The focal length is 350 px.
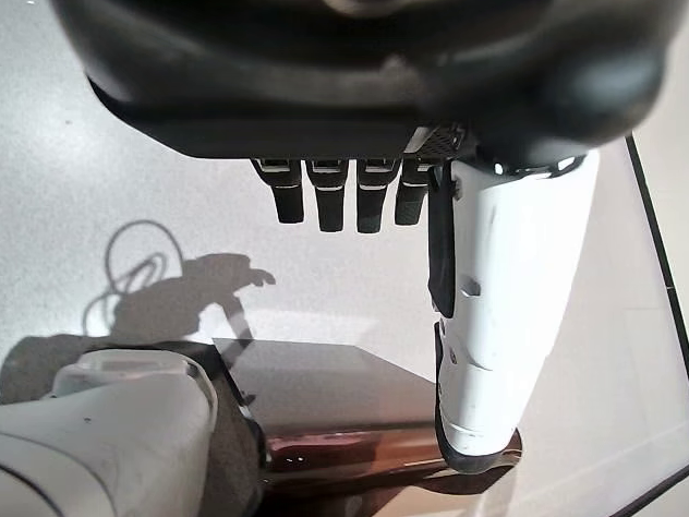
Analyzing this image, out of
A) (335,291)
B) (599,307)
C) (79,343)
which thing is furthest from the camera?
(599,307)

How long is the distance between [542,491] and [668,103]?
1.678 metres

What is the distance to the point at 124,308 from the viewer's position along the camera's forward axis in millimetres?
535

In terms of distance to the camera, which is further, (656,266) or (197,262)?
(656,266)

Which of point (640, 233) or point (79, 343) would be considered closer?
point (79, 343)

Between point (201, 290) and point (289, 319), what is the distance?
15.8 centimetres

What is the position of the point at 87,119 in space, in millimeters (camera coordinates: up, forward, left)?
(217, 560, 401)

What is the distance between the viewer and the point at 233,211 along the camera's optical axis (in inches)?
25.24

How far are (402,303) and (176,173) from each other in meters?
0.505

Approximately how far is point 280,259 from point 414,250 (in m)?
0.320

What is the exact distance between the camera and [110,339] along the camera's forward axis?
0.520 metres

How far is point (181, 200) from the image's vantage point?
602mm

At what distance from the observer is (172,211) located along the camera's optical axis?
59.3cm

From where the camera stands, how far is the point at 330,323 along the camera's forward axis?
683mm

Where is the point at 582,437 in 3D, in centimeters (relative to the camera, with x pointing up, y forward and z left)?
(-48.9, 95.1, -64.9)

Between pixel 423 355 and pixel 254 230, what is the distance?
0.442 meters

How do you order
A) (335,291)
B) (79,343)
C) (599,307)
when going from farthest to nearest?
(599,307) → (335,291) → (79,343)

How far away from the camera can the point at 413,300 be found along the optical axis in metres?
0.784

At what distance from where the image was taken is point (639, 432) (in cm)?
108.1

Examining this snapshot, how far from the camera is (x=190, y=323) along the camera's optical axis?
572 mm

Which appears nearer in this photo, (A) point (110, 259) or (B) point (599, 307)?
(A) point (110, 259)

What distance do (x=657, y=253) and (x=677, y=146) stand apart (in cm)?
50.5

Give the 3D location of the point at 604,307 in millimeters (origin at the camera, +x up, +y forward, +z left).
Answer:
(-157, 1120, -838)
